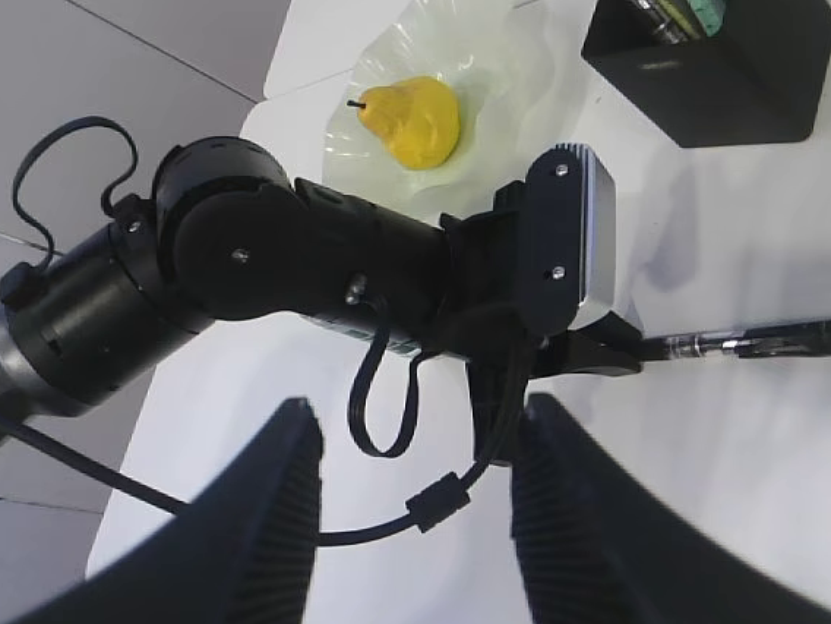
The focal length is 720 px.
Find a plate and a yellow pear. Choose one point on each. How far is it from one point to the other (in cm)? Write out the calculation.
Plate: at (502, 44), depth ≈ 55.7 cm
Yellow pear: at (411, 120), depth ≈ 55.0 cm
Difference in the image plane ≈ 9.2 cm
Depth difference = 55.7 − 55.0 = 0.7 cm
Distance = √(difference in the image plane² + depth difference²) = √(9.2² + 0.7²) = 9.2 cm
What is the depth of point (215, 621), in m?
0.062
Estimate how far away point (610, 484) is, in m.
0.088
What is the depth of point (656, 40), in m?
0.381
